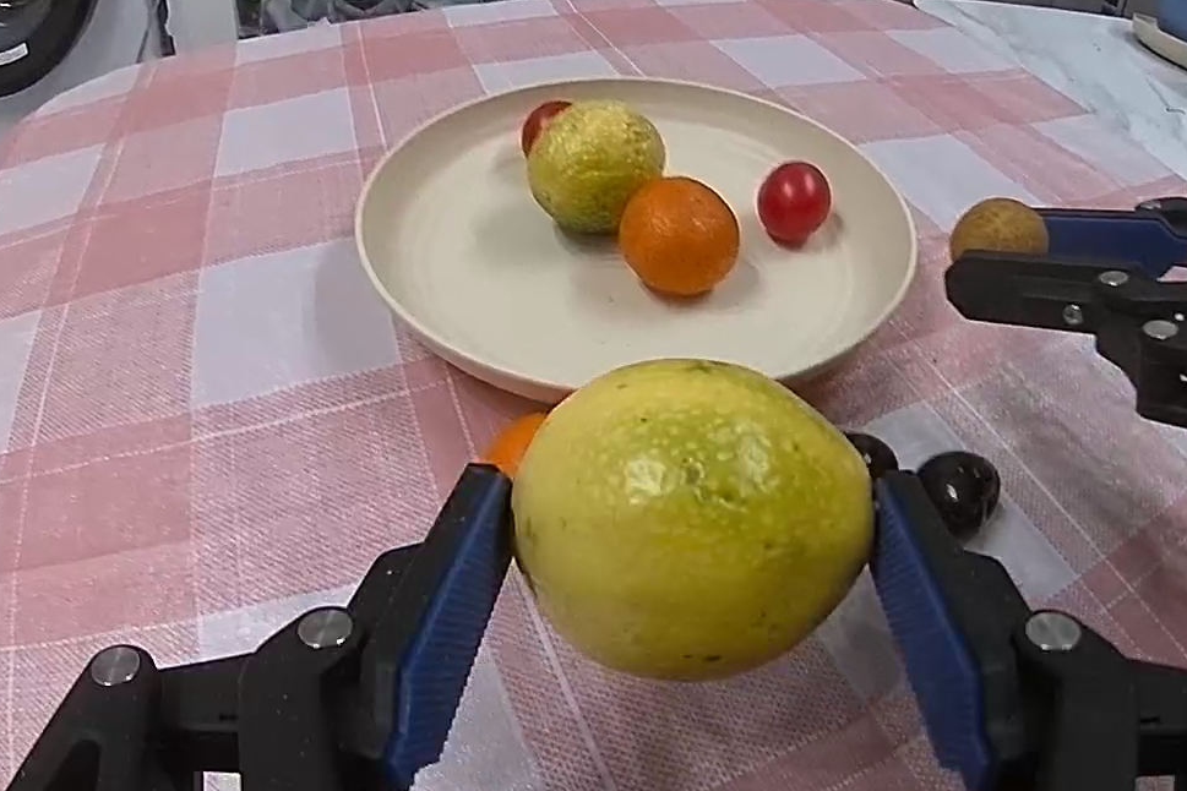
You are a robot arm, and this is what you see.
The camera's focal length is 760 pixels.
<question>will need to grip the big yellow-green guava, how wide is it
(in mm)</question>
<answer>approximately 51 millimetres</answer>
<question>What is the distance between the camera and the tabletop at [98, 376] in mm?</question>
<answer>approximately 196 millimetres</answer>
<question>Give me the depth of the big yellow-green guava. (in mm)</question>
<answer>approximately 91 millimetres</answer>
